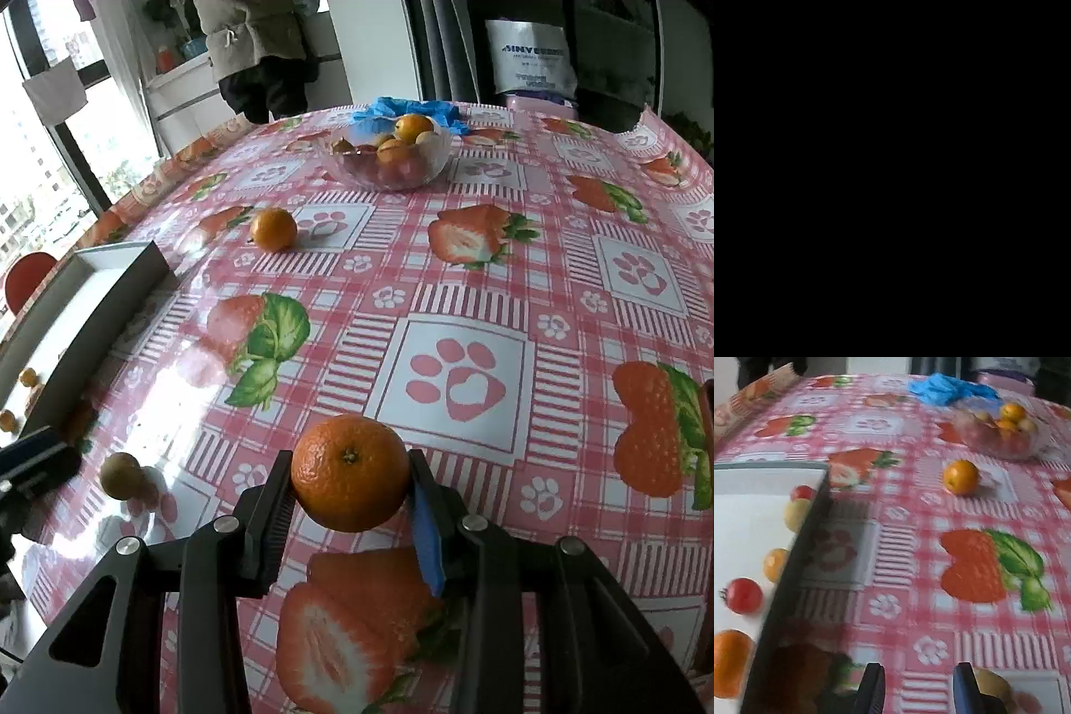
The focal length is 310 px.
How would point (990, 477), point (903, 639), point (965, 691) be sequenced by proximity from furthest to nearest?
point (990, 477) → point (903, 639) → point (965, 691)

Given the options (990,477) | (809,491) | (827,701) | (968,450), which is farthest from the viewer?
(968,450)

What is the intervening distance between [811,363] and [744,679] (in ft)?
4.72

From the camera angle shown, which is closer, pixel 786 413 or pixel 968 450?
pixel 968 450

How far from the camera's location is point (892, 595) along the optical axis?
194mm

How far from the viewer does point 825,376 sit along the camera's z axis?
626mm

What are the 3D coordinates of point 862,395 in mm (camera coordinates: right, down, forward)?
(-57, -256, 514)

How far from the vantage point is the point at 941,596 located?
195 mm

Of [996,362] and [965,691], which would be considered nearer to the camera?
[965,691]

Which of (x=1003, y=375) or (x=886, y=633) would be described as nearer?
(x=886, y=633)

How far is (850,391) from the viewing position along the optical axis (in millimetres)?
532

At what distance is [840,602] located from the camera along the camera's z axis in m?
0.19

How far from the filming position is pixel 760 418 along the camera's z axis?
1.431 ft

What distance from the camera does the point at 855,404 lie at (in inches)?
18.71

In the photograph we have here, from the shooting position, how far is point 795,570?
186 millimetres

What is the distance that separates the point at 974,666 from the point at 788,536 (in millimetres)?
164

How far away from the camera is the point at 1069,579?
210mm

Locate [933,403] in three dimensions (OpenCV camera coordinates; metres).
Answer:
(0.064, -0.226, 0.483)

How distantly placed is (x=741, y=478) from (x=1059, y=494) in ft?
1.07

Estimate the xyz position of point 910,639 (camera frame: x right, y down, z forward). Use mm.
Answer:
(10, 61, 171)

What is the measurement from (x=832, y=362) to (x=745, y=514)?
1.25m

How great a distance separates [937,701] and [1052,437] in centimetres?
44.6

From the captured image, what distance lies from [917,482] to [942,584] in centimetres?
12.6
